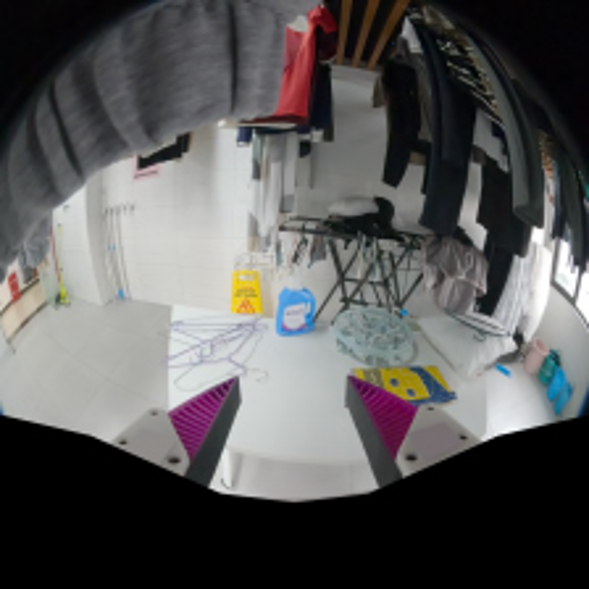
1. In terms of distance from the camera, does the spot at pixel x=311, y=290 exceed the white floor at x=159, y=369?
Yes
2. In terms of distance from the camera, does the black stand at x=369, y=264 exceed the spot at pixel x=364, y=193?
No
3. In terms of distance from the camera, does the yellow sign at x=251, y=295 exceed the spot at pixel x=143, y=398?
Yes
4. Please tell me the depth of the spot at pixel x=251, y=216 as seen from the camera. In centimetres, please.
About 122.1cm.
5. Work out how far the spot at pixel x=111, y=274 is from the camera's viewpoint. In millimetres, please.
About 2109mm.
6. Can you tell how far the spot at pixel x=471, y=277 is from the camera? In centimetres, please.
Maybe 117.5cm.
